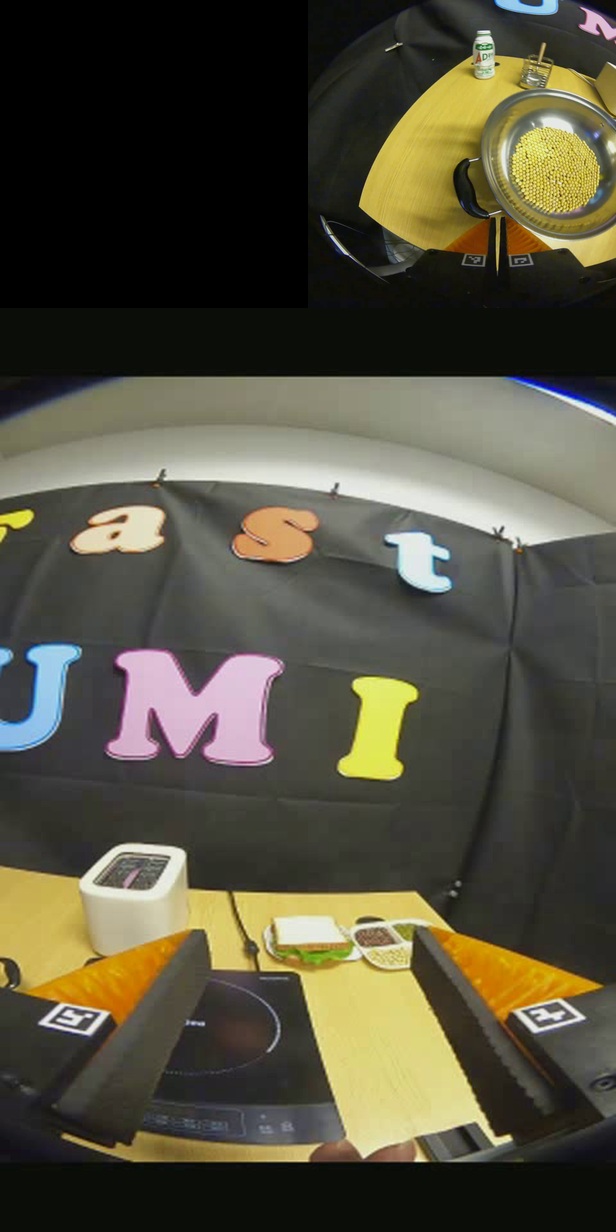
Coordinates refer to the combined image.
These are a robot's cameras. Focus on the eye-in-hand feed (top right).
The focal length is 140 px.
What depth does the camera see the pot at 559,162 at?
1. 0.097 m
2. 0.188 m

2

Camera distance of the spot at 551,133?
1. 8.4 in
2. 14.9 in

1

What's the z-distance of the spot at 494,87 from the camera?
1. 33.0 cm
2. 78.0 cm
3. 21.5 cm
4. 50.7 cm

1

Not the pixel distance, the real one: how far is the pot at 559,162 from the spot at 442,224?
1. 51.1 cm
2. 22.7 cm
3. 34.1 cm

2

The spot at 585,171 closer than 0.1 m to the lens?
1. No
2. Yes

1

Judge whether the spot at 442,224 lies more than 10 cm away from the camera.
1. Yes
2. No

1

